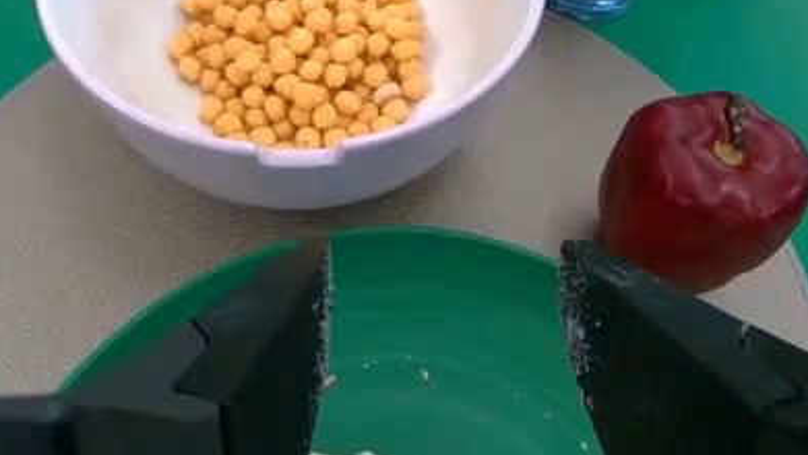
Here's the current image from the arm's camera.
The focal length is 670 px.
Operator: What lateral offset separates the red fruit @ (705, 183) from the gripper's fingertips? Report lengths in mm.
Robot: right: 94 mm
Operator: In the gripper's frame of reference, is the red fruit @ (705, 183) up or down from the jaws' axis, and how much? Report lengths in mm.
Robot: down: 30 mm
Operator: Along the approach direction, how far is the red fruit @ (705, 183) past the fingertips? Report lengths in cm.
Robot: approx. 10.5 cm
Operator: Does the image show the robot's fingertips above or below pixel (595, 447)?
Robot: above
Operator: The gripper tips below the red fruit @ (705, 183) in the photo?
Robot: yes
